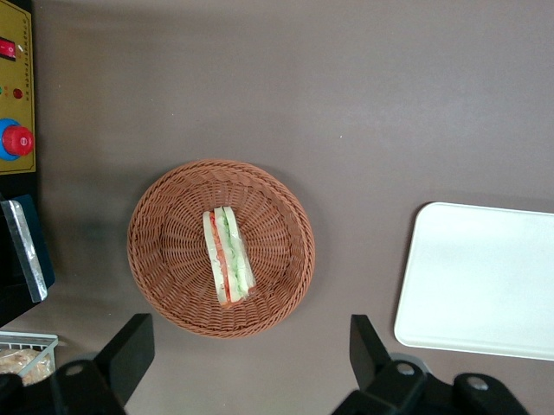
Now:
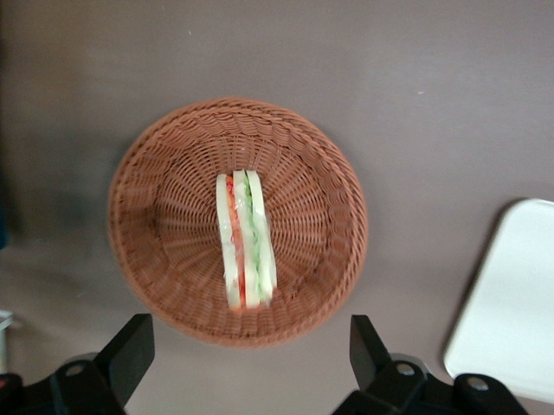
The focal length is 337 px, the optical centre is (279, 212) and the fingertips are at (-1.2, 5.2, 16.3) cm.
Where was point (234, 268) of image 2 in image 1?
[221, 277]
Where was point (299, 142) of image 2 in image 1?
[257, 183]
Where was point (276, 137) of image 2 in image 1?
[242, 181]
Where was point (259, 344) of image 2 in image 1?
[248, 333]
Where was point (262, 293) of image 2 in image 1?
[241, 292]
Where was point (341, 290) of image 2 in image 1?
[302, 284]
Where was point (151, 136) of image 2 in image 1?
[153, 191]
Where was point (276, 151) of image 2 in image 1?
[243, 190]
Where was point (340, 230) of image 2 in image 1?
[297, 241]
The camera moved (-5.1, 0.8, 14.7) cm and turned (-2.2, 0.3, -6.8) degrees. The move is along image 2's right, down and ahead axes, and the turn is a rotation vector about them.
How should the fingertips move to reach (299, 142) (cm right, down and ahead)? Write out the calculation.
Same point in image 1: (257, 183)
Lens distortion: small
Without the rotation = (257, 183) rotated by (2.2, -0.3, 6.8) degrees = (260, 167)
Shift in x = 260 - 299 = -39 px
Pixels from centre = 260 - 279 = -19 px
Depth = (focal length * move right - pixels from centre * move ahead) / shift = (337 * (-5.1) - (-19) * 14.7) / (-39) = (-1718.7 - (-279.3)) / (-39) = -1439.4 / (-39) = 36.9 cm
Right of the camera = (x - centre x) * depth / focal length = (299 - 279) * 36.9 / 337 = 2.2 cm
Down from the camera = (y - centre y) * depth / focal length = (142 - 212) * 36.9 / 337 = -7.7 cm
Offset = (right, down, depth) - fingertips = (2.2, -7.7, 36.9) - (-1.2, 5.2, 16.3) = (3.4, -12.9, 20.6) cm
If I closed now, would that point be between the fingertips? no
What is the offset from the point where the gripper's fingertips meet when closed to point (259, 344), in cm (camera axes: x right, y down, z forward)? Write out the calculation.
Same point in image 1: (248, 333)
Lens distortion: small
Without the rotation = (248, 333) rotated by (2.2, -0.3, 6.8) degrees = (233, 314)
Shift in y = 314 - 344 = -30 px
Pixels from centre = 314 - 212 = 102 px
Depth = (focal length * move down - pixels from centre * move ahead) / shift = (337 * 0.8 - 102 * 14.7) / (-30) = (269.6 - 1499.4) / (-30) = -1229.8 / (-30) = 41.0 cm
Right of the camera ≈ -2.5 cm
Down from the camera ≈ 16.2 cm
Offset = (right, down, depth) - fingertips = (-2.5, 16.2, 41.0) - (-1.2, 5.2, 16.3) = (-1.3, 11.0, 24.7) cm
If I closed now, would that point be between the fingertips? no
